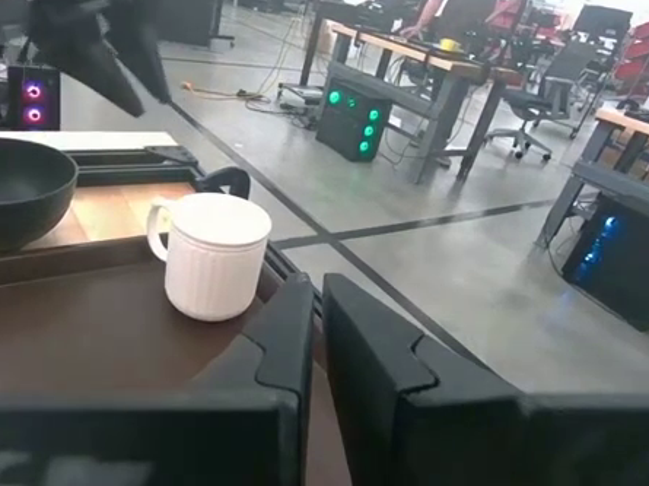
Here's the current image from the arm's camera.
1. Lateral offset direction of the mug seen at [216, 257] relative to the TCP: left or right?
left
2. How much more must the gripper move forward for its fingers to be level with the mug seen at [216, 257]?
25.5 centimeters
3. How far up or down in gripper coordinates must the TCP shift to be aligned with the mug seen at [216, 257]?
down by 10.7 centimeters
